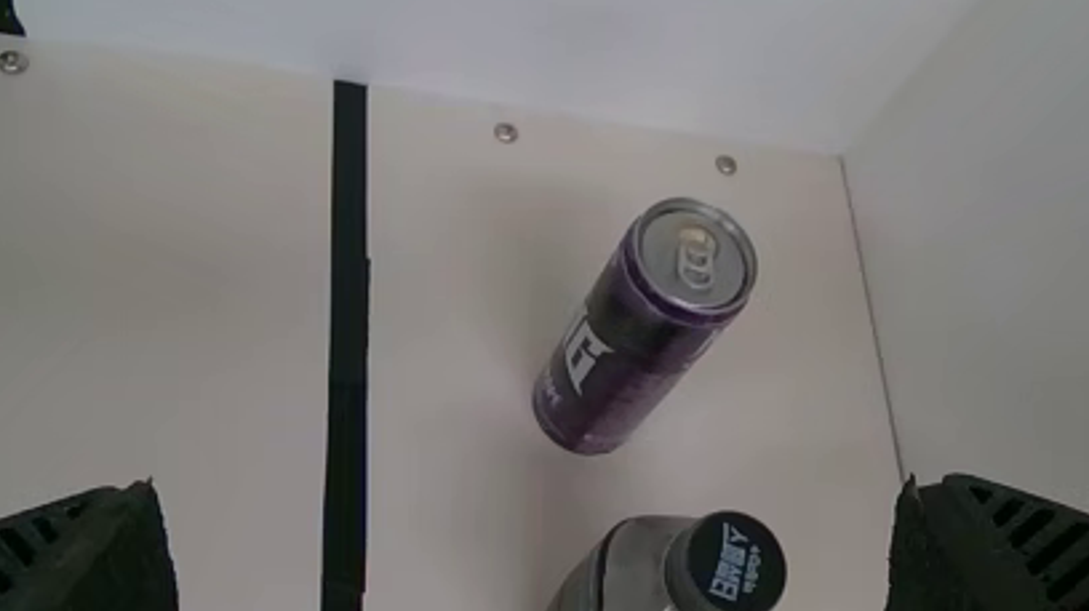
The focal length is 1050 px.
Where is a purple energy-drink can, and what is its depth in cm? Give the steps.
Pixel: (673, 284)
Edge pixels: (594, 286), (684, 366)
Span in pixels = √((684 - 594)² + (366 - 286)²) = 120 px
Real span ≈ 5.1 cm
Depth = focal length × real span / span in pixels = 1050 × 5.1 / 120 = 44.6 cm
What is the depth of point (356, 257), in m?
0.546
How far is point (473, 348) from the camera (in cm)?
54.8
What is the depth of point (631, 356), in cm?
45.1
